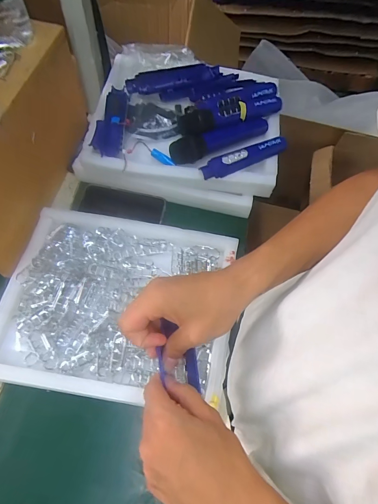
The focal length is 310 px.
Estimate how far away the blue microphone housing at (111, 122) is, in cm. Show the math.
Opposite edges: (113, 87), (103, 156)
Physical size ≈ 13.0 cm
Apparent size = √((113 − 103)² + (156 − 87)²) = 70 px
Depth = focal length × physical size ÷ apparent size = 310 × 13.0 ÷ 70 = 57.6 cm
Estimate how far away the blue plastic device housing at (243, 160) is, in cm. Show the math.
Opposite edges: (202, 174), (286, 140)
Physical size ≈ 16.1 cm
Apparent size = √((286 − 202)² + (174 − 140)²) = 91 px
Depth = focal length × physical size ÷ apparent size = 310 × 16.1 ÷ 91 = 54.8 cm
